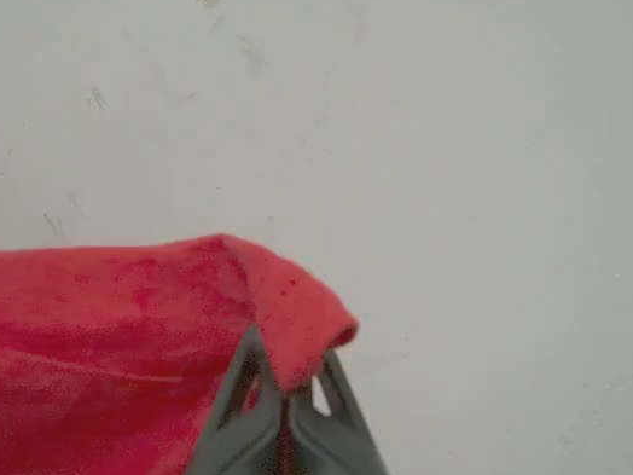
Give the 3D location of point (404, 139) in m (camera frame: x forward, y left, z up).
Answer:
(0.346, -0.050, 0.056)

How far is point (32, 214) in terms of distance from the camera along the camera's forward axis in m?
0.395

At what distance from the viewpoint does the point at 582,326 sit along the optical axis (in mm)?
327

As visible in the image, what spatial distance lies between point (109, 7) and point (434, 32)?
8.15 inches

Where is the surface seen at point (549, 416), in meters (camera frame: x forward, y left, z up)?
(0.334, -0.129, -0.100)

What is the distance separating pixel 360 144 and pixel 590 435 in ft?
0.680

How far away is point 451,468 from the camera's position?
348 millimetres

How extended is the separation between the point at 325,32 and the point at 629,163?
181 mm

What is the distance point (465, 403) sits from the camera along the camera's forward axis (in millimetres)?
344

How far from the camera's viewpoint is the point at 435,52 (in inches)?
13.30

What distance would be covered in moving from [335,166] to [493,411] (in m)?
0.168

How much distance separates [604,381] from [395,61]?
8.29 inches

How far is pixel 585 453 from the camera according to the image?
0.331m

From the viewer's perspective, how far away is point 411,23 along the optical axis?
0.341m

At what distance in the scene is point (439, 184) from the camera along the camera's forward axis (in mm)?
342

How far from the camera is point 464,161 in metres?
0.339

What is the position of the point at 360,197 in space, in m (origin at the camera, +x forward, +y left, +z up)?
(0.351, -0.025, 0.023)

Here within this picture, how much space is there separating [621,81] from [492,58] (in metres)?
0.068
